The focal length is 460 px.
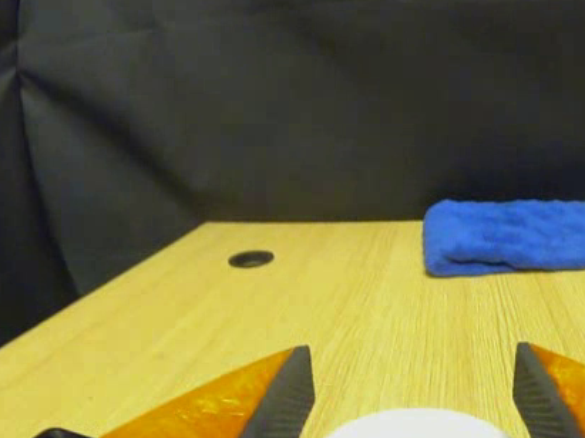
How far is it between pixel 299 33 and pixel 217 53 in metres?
0.121

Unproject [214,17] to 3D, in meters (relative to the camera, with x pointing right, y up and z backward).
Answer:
(-0.118, 0.295, -0.549)

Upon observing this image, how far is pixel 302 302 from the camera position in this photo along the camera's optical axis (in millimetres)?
426

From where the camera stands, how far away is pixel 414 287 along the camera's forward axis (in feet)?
1.371

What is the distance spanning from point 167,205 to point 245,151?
17.1 cm

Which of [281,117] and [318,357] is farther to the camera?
[281,117]

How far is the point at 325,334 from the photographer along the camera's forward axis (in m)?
0.360

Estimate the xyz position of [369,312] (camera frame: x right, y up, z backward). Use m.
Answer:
(0.063, -0.093, -0.385)

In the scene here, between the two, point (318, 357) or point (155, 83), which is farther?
point (155, 83)

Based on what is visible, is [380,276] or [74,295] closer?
[380,276]

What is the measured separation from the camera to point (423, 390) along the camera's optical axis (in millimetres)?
265

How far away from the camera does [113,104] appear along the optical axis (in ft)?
2.038

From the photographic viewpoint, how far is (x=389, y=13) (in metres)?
0.476

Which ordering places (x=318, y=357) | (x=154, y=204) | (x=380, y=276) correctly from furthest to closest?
(x=154, y=204), (x=380, y=276), (x=318, y=357)

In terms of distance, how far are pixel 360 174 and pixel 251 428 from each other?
516 millimetres

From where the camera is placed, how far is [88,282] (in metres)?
0.759

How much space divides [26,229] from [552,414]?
0.724m

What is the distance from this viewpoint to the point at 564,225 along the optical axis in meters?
0.426

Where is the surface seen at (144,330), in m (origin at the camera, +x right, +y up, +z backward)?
(-0.139, -0.116, -0.394)

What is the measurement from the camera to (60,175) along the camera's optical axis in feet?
2.186

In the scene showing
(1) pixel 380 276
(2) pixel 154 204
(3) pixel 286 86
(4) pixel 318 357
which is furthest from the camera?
(2) pixel 154 204

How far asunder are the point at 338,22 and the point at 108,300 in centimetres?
44.9

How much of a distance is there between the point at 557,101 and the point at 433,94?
153 millimetres
